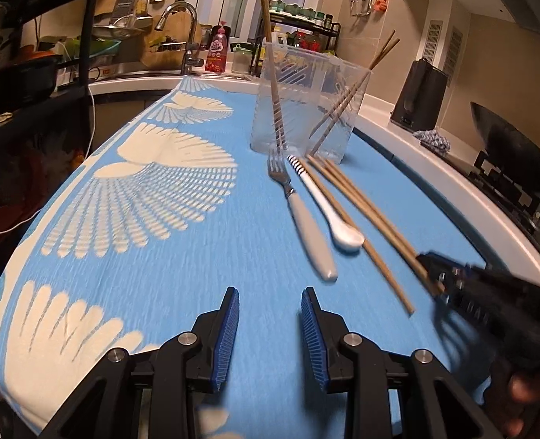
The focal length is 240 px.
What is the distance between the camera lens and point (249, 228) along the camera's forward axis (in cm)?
19.1

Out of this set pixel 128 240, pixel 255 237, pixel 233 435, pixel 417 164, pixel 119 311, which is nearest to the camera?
pixel 233 435

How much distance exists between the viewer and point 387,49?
243 mm

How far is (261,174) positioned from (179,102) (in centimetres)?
34.3

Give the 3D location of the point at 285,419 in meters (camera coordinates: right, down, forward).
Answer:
(0.007, 0.092, 0.083)

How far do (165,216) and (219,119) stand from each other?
0.996 feet

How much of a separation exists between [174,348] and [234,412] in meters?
0.049

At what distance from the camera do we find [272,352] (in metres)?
0.111

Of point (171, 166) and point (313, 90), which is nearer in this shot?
point (171, 166)

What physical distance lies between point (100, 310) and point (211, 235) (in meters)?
0.097

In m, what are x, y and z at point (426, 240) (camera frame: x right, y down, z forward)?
(0.178, 0.021, 0.233)

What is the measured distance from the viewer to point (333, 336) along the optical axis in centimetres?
7.6

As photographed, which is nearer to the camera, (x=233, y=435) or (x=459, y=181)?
(x=233, y=435)

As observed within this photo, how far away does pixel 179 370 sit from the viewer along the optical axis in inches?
2.28

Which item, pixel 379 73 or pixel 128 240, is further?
pixel 379 73

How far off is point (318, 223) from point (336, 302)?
0.278ft

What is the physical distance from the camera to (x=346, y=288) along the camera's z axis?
0.156 metres

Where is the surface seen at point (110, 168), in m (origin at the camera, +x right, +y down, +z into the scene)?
(-0.166, -0.056, 0.208)

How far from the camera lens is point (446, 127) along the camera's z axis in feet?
2.653

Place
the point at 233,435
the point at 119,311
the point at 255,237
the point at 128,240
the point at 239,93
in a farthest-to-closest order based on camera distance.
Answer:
the point at 239,93
the point at 255,237
the point at 128,240
the point at 119,311
the point at 233,435

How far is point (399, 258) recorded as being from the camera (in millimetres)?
194

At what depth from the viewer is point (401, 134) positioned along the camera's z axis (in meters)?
0.486

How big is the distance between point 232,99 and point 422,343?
0.650m
